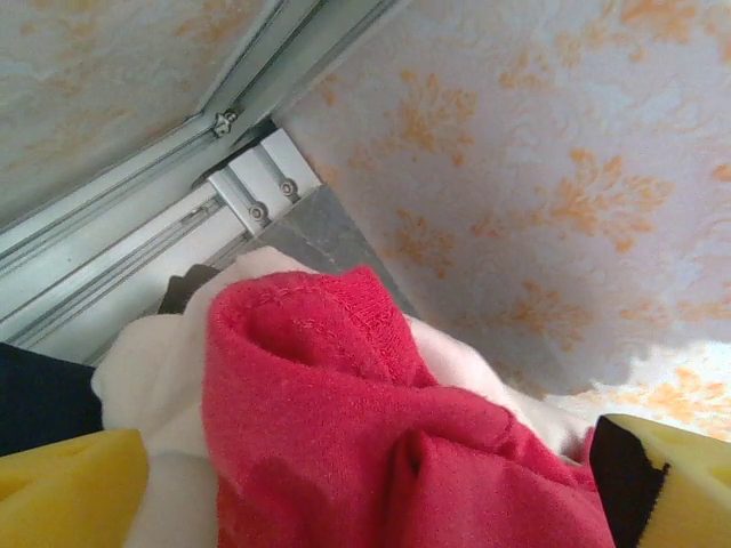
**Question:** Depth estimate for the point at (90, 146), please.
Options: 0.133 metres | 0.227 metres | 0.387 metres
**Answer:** 0.227 metres

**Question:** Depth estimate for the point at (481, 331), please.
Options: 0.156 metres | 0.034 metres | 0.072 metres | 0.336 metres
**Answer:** 0.336 metres

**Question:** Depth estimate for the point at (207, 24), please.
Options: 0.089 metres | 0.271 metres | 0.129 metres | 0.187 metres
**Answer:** 0.187 metres

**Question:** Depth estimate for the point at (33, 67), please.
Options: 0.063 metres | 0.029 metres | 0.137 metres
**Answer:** 0.137 metres

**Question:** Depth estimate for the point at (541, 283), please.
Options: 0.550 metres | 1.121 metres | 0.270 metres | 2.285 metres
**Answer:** 0.270 metres

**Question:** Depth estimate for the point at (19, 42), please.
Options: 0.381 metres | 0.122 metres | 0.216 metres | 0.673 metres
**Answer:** 0.122 metres

